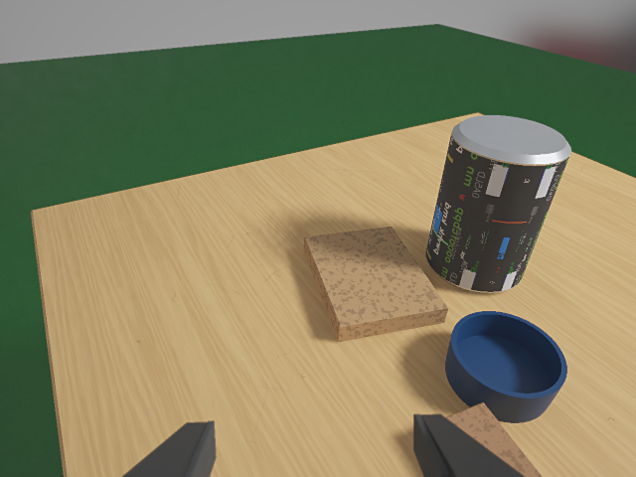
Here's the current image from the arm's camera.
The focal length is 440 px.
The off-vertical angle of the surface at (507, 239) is 0°.
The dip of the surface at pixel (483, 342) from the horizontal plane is 0°.
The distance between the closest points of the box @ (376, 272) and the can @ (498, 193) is 0.6 in.
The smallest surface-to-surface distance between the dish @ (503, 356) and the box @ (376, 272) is 0.7 in.
